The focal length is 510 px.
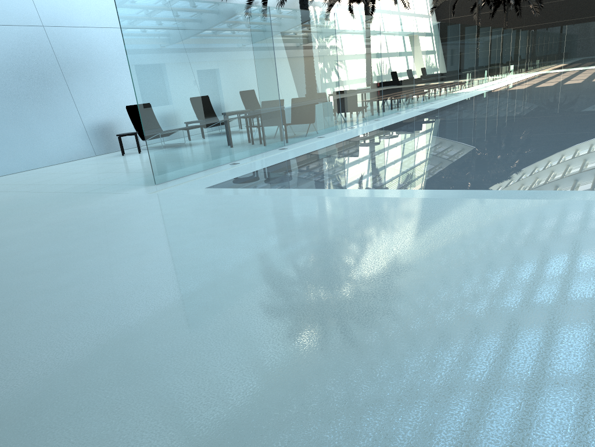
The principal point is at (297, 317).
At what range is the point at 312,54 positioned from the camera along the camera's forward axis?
11.6 meters

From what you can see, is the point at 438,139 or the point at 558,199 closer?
the point at 558,199

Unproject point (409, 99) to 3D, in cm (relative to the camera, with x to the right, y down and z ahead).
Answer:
(379, -735, 1709)

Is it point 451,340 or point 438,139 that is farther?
point 438,139

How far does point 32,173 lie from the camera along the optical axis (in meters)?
11.7

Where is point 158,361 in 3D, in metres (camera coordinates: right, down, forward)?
(-0.74, 0.23, 2.71)

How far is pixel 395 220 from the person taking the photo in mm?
4733

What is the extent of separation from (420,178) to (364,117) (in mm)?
8586

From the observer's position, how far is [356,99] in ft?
45.0

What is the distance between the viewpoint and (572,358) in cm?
230

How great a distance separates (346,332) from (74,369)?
4.88 feet

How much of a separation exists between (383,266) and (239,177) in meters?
5.18

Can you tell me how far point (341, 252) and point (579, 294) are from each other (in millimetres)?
1749

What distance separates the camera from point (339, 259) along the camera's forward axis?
12.8ft

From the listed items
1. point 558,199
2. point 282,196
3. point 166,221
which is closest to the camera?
point 558,199

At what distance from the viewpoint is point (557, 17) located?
3453cm

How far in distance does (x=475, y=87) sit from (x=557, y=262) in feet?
79.6

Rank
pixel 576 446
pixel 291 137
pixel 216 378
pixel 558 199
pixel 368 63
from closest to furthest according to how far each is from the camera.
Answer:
pixel 576 446 < pixel 216 378 < pixel 558 199 < pixel 291 137 < pixel 368 63

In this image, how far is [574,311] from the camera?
2720mm

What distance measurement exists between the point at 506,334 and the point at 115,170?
388 inches

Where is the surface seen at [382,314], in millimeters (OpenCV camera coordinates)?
(491, -23, 2943)

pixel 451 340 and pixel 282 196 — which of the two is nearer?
pixel 451 340

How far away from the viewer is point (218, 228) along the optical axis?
17.0 ft
